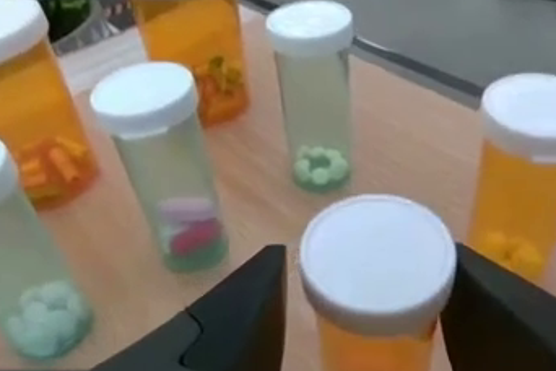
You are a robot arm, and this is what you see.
<question>The round white cap at 543,111 is the target. How far do I shift sideways and vertically to align?</question>
<answer>Right by 40mm, up by 28mm.</answer>
<question>gripper-frame offset to the small orange bottle at 377,246?</question>
<answer>Right by 0mm, up by 13mm, back by 16mm.</answer>
<question>How far is the round white cap at 543,111 beyond where the jaws currently end, along the gripper axis?</question>
<answer>Around 19mm.</answer>
